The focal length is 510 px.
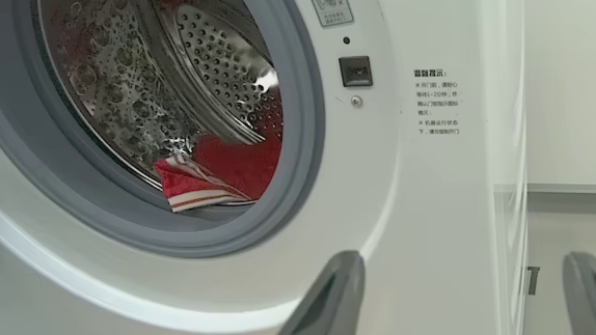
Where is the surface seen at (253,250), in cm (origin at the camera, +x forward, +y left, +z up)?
(45.2, 3.8, -7.0)

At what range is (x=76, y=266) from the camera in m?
0.548

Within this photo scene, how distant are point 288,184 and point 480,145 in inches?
5.95

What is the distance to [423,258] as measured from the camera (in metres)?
0.370

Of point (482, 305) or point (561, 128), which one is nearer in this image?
point (482, 305)

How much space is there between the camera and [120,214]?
510 millimetres

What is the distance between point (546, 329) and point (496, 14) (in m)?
0.504

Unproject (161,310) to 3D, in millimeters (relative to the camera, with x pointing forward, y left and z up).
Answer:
(516, 127, -136)

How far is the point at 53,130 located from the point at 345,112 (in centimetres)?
31.4

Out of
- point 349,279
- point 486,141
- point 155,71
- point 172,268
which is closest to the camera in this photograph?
point 349,279

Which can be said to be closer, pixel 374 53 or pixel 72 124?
pixel 374 53

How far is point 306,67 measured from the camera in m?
0.364

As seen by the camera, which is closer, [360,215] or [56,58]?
[360,215]

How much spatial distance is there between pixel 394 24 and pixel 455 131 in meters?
0.072

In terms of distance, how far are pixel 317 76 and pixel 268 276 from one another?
7.22 inches

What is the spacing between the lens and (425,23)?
30.7 centimetres

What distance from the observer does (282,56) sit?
1.195 feet

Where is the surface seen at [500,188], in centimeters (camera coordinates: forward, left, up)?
(36.2, -14.6, -1.2)

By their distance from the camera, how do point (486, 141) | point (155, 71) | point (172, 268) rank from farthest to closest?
1. point (155, 71)
2. point (172, 268)
3. point (486, 141)

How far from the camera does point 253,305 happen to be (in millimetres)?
477

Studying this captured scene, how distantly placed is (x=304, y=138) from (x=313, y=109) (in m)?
0.023

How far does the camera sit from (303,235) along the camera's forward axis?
427 mm

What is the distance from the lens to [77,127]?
58.5cm
